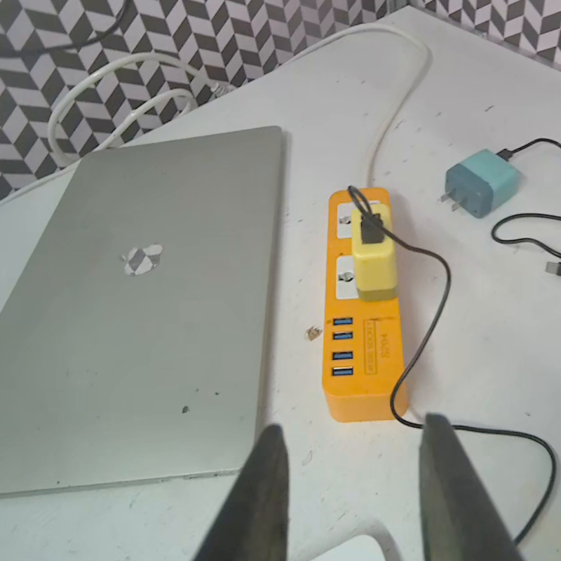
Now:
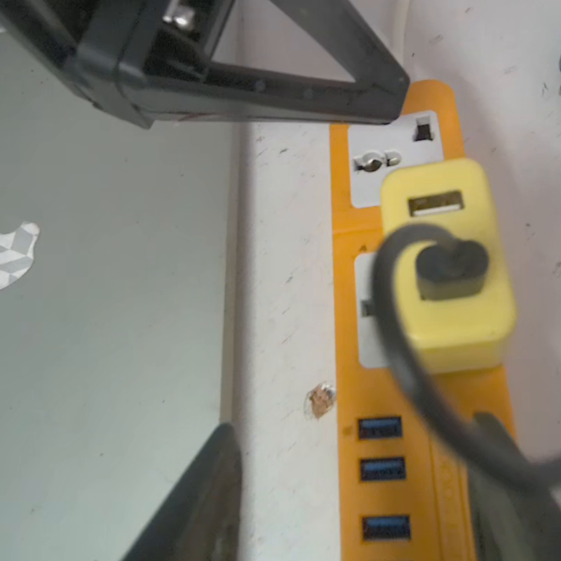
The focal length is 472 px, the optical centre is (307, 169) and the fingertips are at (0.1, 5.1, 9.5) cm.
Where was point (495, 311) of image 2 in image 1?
[387, 248]
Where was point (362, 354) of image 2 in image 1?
[337, 295]
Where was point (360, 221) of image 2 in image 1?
[338, 242]
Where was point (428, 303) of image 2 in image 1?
[363, 245]
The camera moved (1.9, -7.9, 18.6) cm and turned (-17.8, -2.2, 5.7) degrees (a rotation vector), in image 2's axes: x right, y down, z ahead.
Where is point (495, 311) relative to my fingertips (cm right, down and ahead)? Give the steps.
In image 1: (387, 248)
Lens distortion: small
With the camera's turn undone = (387, 248) rotated by (17.8, 2.2, -5.7) degrees = (406, 91)
Shift in y = 91 - 311 = -220 px
Pixels from centre = 91 - 169 = -78 px
Depth = (focal length * move down - pixels from centre * move ahead) / shift = (472 * (-7.9) - (-78) * 18.6) / (-220) = (-3728.8 - (-1450.8)) / (-220) = -2278 / (-220) = 10.4 cm
Right of the camera ≈ 4.1 cm
Down from the camera ≈ 2.9 cm
From the fingertips = (right, down, depth) - fingertips = (4.1, 2.9, 10.4) - (0.1, 5.1, 9.5) = (4.0, -2.2, 0.9) cm
If I closed now, would that point be between the fingertips? no
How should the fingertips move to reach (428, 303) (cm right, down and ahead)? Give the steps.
In image 1: (363, 245)
Lens distortion: small
With the camera's turn undone = (363, 245) rotated by (17.8, 2.2, -5.7) degrees = (382, 90)
Shift in y = 90 - 303 = -213 px
Pixels from centre = 90 - 169 = -79 px
Depth = (focal length * move down - pixels from centre * move ahead) / shift = (472 * (-7.9) - (-79) * 18.6) / (-213) = (-3728.8 - (-1469.4)) / (-213) = -2259.4 / (-213) = 10.6 cm
Right of the camera ≈ 2.7 cm
Down from the camera ≈ 2.8 cm
From the fingertips = (right, down, depth) - fingertips = (2.7, 2.8, 10.6) - (0.1, 5.1, 9.5) = (2.6, -2.3, 1.1) cm
If I closed now, would that point be between the fingertips? no
